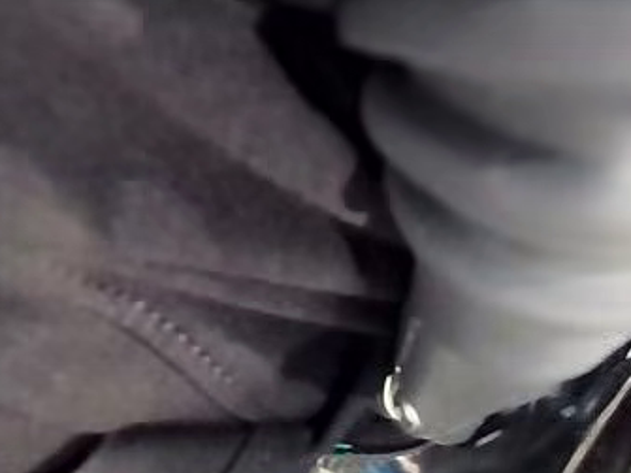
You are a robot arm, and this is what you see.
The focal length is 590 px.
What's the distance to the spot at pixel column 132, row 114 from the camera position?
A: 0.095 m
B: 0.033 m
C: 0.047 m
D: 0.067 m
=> D: 0.067 m
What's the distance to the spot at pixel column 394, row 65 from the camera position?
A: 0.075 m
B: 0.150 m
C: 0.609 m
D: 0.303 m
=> A: 0.075 m
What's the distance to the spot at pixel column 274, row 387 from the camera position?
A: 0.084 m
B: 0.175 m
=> A: 0.084 m
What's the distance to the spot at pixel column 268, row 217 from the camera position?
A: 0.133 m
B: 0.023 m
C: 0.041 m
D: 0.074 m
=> D: 0.074 m
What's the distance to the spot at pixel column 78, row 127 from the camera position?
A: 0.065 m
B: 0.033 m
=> A: 0.065 m
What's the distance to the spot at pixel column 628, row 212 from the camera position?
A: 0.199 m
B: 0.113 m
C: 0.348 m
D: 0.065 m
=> D: 0.065 m
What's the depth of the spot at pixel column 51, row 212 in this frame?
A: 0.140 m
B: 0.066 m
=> B: 0.066 m
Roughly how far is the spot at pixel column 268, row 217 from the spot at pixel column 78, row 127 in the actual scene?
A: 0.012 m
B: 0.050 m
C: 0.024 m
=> C: 0.024 m
